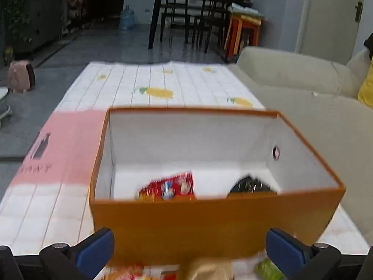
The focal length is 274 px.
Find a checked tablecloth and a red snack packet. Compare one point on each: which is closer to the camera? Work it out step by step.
Checked tablecloth: pixel (159, 84), depth ≈ 84.8 cm
Red snack packet: pixel (168, 188), depth ≈ 37.2 cm
Depths: 37.2 < 84.8
Closer: red snack packet
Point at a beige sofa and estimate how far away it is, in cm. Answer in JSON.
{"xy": [353, 142], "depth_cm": 67.2}
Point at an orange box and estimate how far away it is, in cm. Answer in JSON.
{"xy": [214, 219], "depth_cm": 27.9}
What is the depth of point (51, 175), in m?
0.43
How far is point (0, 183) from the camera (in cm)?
95.9
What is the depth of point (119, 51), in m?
2.99
